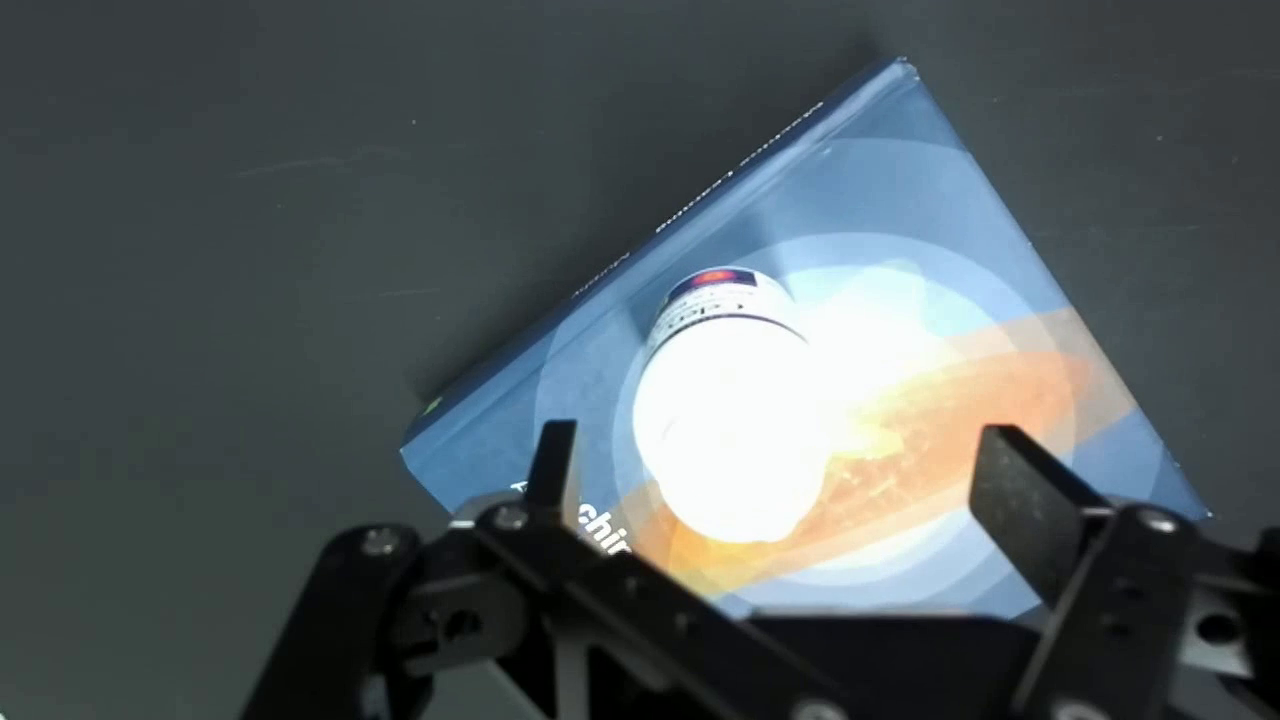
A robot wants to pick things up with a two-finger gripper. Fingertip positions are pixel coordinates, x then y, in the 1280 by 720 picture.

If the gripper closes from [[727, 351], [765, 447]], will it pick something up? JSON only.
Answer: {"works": false, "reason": "too_narrow"}

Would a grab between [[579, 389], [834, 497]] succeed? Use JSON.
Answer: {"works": true}

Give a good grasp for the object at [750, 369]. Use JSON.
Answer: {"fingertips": [[598, 409], [861, 400]]}

